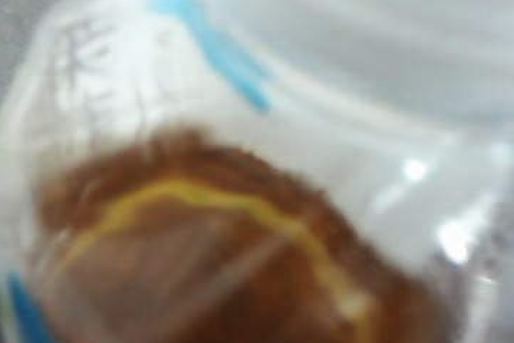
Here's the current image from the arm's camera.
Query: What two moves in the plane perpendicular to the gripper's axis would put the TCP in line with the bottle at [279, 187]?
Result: 3.9 centimetres right, 5.8 centimetres down
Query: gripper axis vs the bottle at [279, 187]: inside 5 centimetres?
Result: nope
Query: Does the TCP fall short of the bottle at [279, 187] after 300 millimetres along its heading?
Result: nope
